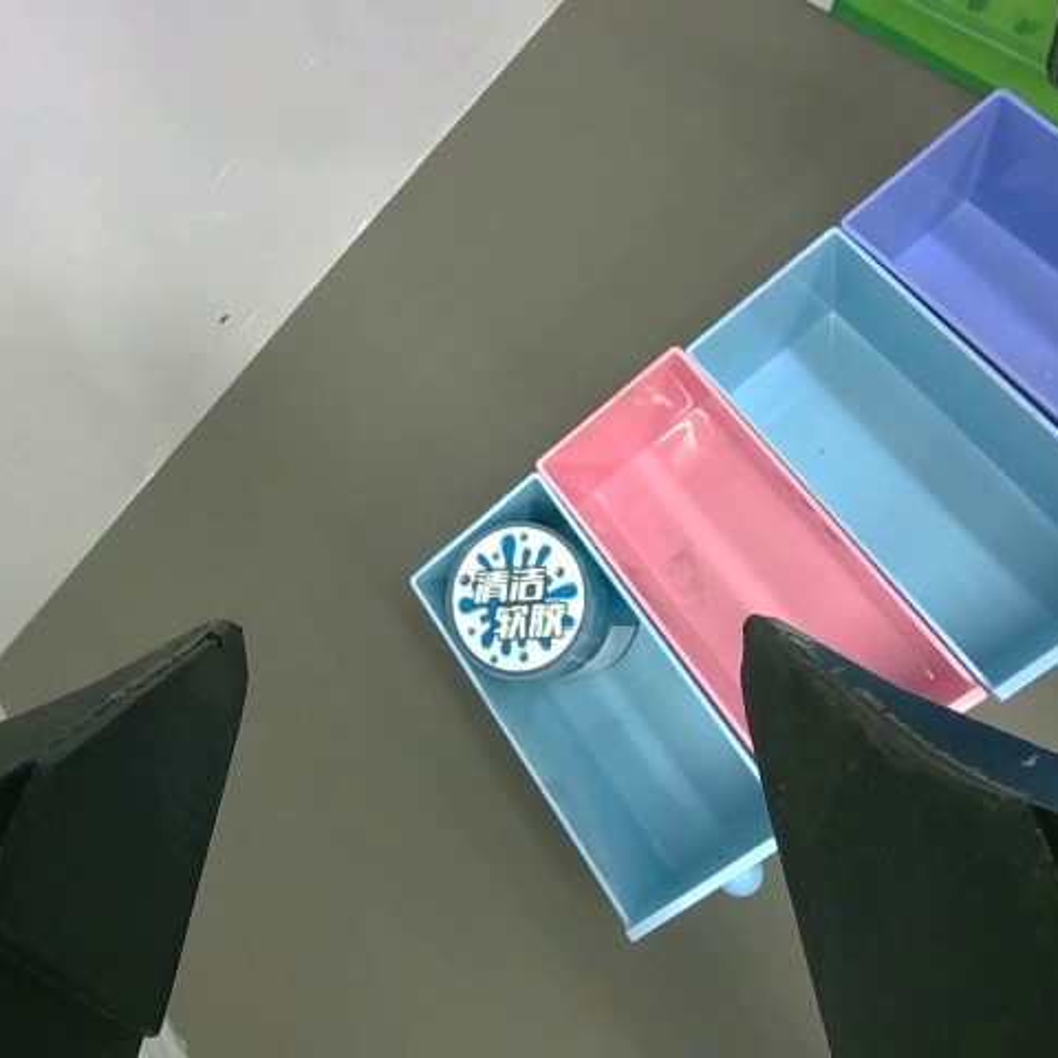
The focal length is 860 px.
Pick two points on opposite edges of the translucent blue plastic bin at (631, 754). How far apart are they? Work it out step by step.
Physical span ≈ 16.7 cm
Opposite edges: (484, 516), (716, 889)
Span in pixels = √((716 − 484)² + (889 − 516)²) = 439 px
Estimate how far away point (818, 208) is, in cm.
40.0
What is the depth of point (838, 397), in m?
0.378
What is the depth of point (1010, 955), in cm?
7.1
